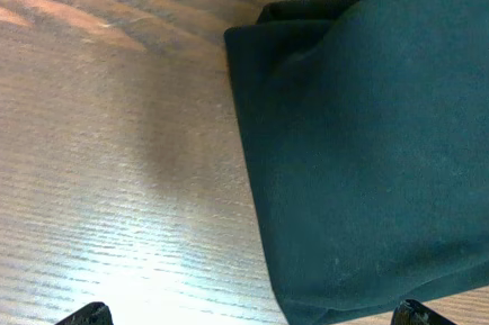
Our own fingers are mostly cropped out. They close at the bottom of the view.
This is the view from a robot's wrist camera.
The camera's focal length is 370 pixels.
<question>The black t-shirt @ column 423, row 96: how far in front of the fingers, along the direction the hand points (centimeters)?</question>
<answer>12.7 cm</answer>
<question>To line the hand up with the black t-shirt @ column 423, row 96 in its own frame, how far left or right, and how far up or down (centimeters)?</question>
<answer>Right: 9.1 cm and up: 3.2 cm</answer>
